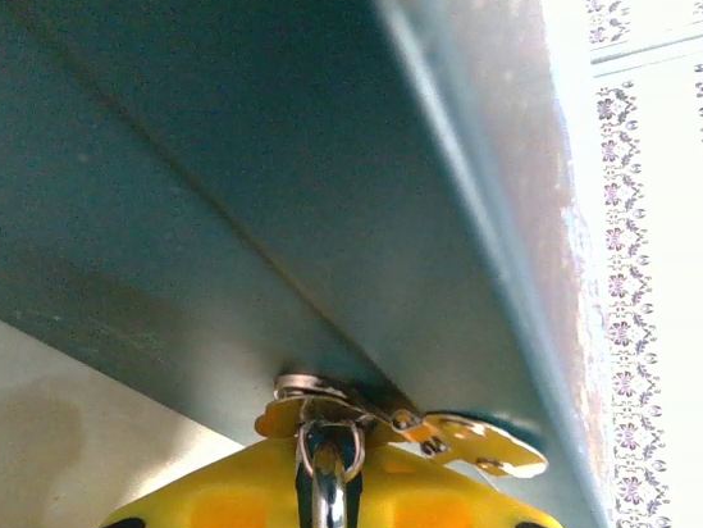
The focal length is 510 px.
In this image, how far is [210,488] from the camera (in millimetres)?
70

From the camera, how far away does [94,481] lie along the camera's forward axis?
8.1 cm

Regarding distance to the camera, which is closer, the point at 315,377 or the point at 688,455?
the point at 315,377

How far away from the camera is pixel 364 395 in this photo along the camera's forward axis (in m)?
0.073

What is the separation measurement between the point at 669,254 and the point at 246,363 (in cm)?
67.5

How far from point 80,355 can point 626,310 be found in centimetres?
66.3

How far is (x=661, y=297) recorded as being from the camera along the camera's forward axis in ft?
2.003

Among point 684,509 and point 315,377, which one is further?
point 684,509

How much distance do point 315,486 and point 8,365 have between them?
4.9cm

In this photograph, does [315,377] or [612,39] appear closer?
[315,377]

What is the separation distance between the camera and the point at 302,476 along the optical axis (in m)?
0.068

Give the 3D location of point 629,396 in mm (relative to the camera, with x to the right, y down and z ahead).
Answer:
(327, 156, 600)

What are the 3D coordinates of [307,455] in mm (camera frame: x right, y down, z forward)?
(-6, 26, 68)

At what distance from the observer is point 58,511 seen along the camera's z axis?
0.075 m

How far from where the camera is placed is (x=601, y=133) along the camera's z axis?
2.247 ft

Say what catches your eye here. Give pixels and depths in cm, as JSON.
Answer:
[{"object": "gold hasp", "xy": [401, 427], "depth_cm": 7.4}, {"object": "padlock", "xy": [331, 458], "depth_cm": 6.7}]

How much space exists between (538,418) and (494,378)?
1.3 cm

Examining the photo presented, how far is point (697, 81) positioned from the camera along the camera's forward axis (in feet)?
2.125
